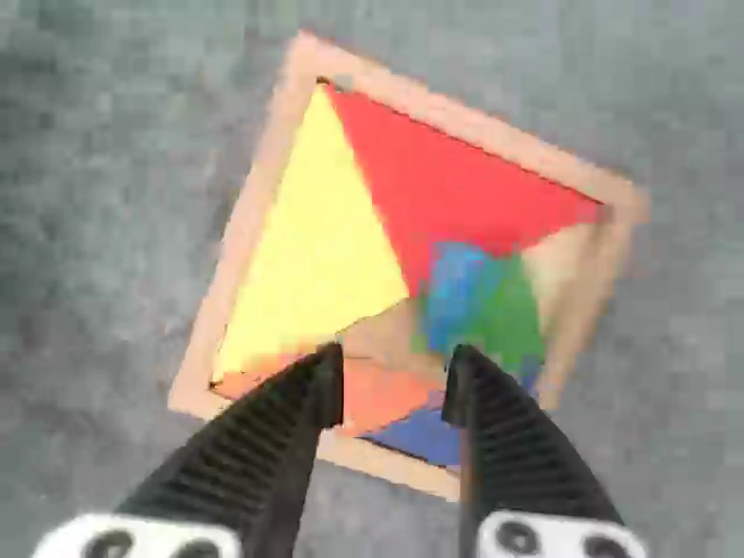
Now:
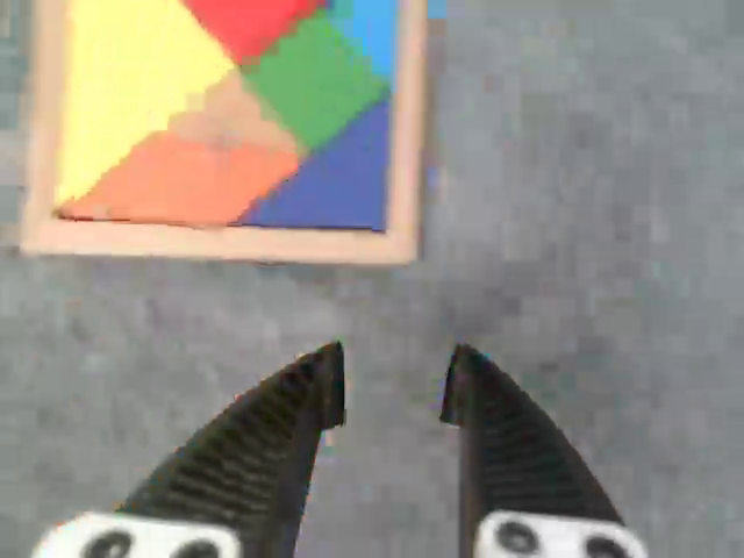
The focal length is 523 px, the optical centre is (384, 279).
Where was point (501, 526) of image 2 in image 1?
on the gripper
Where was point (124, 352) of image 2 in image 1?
hidden
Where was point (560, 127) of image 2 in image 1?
[665, 401]
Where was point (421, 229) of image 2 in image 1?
hidden
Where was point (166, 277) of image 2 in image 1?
hidden
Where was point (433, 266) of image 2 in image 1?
hidden
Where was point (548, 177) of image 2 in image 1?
[634, 441]
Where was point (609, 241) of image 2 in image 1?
[665, 513]
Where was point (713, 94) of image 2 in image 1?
out of view
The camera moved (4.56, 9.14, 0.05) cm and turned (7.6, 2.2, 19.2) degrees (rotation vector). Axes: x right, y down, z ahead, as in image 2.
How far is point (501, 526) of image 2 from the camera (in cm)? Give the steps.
Same point in image 1: it moves with the camera, so can't triangulate
Depth ≈ 7.5 cm
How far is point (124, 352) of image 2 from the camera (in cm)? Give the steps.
Same point in image 1: hidden, so can't triangulate
Depth ≈ 16.9 cm
